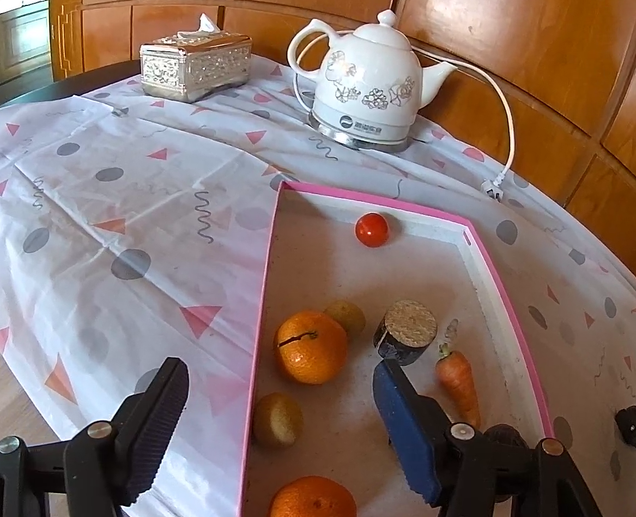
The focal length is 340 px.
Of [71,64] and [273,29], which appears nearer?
[273,29]

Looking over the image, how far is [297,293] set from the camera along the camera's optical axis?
22.8 cm

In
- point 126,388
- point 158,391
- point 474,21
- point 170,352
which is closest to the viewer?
point 158,391

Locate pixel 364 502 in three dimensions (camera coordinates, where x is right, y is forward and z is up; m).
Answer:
(0.028, 0.138, -0.124)

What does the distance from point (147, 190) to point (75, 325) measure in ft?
0.504

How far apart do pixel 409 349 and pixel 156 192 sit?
0.251 metres

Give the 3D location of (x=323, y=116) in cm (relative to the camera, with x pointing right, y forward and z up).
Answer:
(1.2, 43.7, 19.7)

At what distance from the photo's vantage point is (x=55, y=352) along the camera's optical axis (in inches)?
6.34

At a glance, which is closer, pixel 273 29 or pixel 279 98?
pixel 279 98

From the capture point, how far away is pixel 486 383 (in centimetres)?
20.9

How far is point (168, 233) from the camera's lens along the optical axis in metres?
0.244

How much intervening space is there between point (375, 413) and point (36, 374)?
220 mm

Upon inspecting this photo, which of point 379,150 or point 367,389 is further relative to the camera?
point 379,150

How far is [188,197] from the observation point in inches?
11.18

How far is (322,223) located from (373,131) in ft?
0.678

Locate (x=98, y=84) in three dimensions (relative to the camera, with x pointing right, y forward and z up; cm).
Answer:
(-41.7, 48.9, 35.2)

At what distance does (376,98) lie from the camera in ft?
1.273

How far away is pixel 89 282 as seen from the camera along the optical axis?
0.630 feet

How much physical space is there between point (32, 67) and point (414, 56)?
415.1cm

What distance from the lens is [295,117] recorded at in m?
0.465

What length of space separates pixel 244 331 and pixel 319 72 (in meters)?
0.379

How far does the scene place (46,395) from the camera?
0.148 meters

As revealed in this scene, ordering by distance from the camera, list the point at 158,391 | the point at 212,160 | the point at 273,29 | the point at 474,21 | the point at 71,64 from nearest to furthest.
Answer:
the point at 158,391 < the point at 212,160 < the point at 474,21 < the point at 273,29 < the point at 71,64
